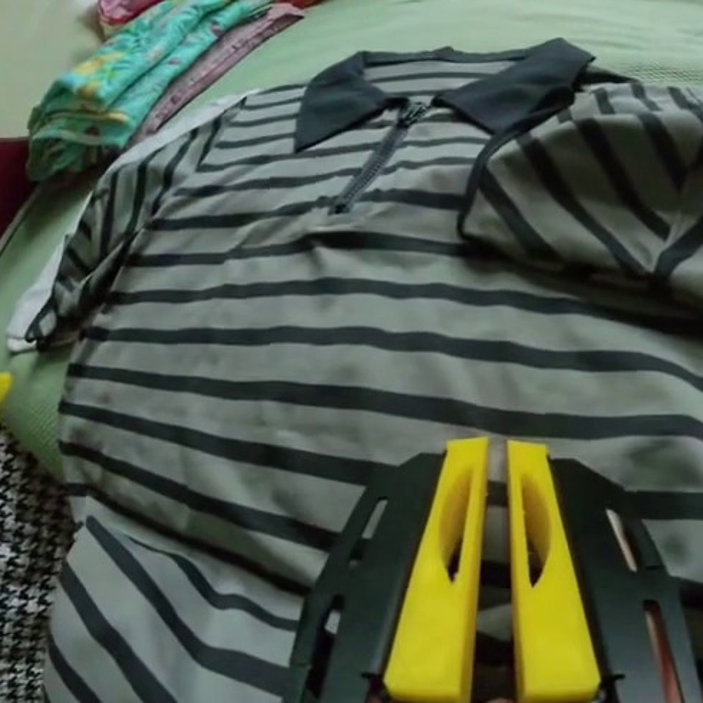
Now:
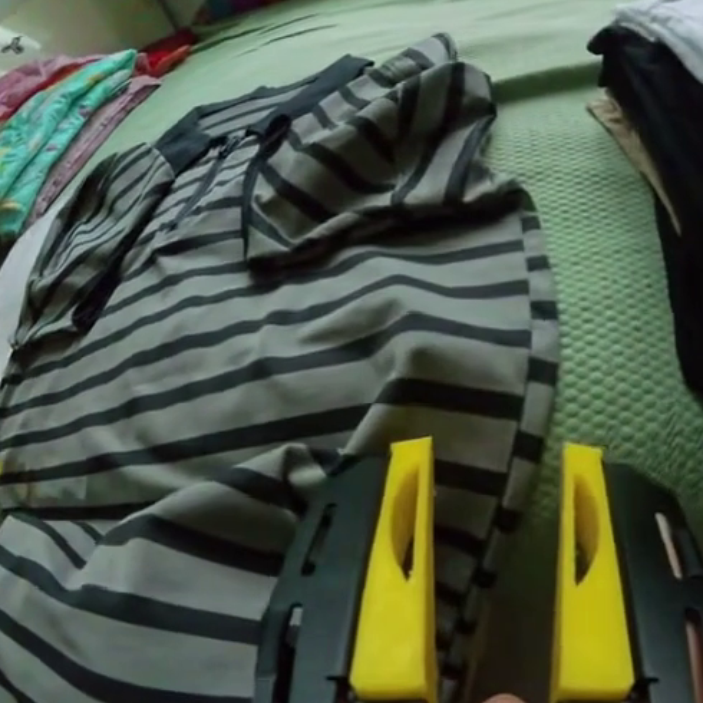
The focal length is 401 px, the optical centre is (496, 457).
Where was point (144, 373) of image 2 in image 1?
[289, 412]
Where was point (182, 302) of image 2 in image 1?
[352, 325]
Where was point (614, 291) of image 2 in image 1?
out of view
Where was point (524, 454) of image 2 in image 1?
out of view
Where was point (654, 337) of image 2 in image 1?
out of view
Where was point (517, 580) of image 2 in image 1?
out of view
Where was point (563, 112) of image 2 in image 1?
out of view
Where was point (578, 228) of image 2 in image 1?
out of view
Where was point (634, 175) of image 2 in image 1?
out of view
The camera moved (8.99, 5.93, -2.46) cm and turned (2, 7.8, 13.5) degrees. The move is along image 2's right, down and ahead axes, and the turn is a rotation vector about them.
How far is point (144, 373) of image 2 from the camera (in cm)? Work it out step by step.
Match in image 1: (289, 412)
Lens distortion: too large to triangulate
Estimated depth ≈ 17.9 cm
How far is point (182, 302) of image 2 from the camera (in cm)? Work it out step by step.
Match in image 1: (352, 325)
Lens distortion: too large to triangulate
Estimated depth ≈ 19.1 cm
